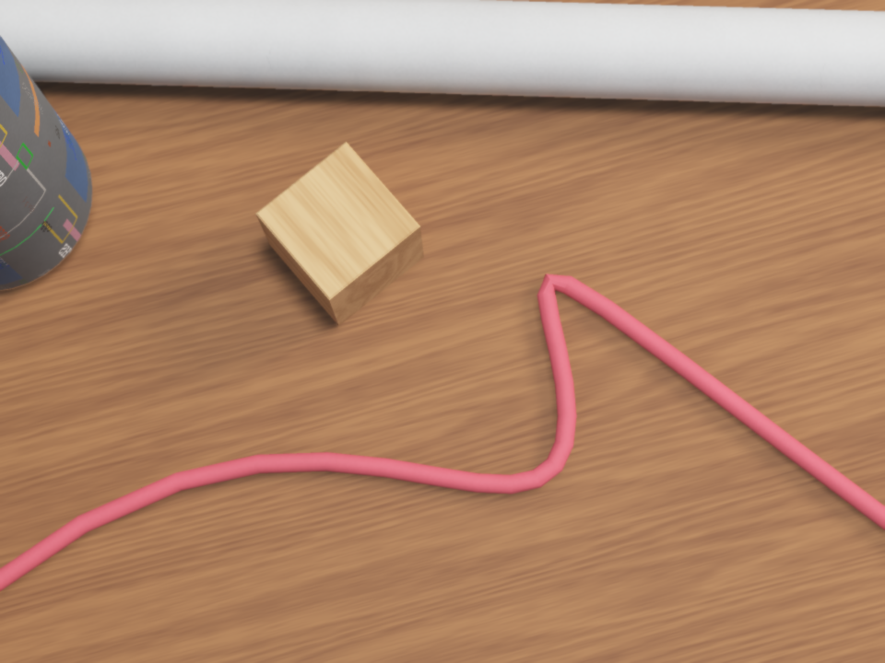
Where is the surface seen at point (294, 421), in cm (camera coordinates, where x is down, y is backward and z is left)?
(2.4, -41.9, 3.9)

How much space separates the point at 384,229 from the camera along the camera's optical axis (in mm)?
400

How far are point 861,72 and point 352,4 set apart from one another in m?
0.13

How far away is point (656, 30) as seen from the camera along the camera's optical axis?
0.41m

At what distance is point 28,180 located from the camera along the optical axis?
37.8 centimetres

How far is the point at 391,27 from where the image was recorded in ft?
1.36

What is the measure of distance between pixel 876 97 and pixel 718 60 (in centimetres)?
4.4

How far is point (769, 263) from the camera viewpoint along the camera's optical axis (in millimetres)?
426

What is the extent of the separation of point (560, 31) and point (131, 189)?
123 millimetres

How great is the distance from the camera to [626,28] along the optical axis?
41.5 centimetres

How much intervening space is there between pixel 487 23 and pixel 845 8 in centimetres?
10.4

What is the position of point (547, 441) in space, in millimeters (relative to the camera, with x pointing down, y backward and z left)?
(29, -417, -27)

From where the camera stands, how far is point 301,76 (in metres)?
0.42

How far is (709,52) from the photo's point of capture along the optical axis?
41.4 centimetres
